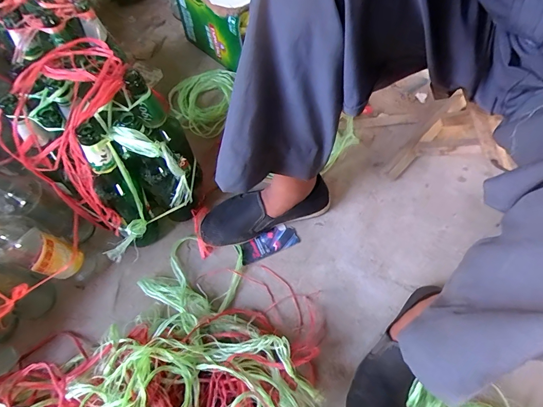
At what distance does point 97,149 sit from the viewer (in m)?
0.42

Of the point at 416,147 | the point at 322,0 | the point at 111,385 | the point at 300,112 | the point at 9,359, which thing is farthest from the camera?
the point at 416,147

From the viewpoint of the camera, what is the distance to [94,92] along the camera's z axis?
16.74 inches

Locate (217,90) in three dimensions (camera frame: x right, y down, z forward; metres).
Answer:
(-0.129, -0.272, 0.790)

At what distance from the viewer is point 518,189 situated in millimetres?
230

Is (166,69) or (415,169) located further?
(166,69)

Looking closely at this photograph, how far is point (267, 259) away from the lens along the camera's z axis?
23.53 inches

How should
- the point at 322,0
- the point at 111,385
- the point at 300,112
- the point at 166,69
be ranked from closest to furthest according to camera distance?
the point at 322,0, the point at 300,112, the point at 111,385, the point at 166,69

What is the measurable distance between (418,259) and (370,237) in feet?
0.29

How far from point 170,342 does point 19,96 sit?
15.87 inches

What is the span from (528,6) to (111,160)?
45.3 centimetres

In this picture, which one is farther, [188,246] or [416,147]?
[416,147]

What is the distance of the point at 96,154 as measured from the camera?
1.405 feet

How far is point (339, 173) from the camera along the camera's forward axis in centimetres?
68.8

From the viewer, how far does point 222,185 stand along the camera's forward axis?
16.73 inches

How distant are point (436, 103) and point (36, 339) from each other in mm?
908

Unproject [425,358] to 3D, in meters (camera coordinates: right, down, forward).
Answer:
(0.131, 0.132, 0.279)

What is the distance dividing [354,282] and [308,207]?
0.508 feet

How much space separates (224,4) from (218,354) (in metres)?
0.60

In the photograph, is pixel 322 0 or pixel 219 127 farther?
pixel 219 127

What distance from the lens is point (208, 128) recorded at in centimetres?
73.0

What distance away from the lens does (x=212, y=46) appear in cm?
80.2

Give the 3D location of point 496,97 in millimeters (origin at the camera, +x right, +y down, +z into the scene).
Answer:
(268, -126, 396)
